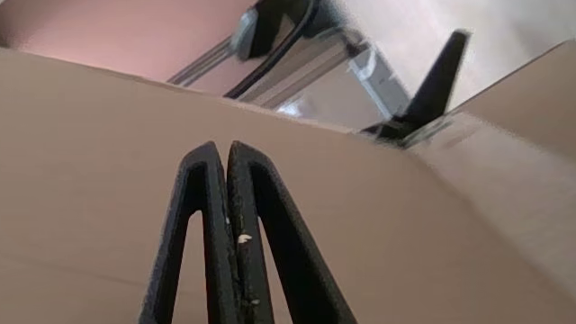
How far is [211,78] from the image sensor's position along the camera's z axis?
53.86 inches

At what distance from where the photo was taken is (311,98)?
1131mm

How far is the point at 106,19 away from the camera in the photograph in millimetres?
1371

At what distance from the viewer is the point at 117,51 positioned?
4.589 feet

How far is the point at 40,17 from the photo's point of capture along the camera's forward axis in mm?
1361

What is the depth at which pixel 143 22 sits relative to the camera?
1379 mm
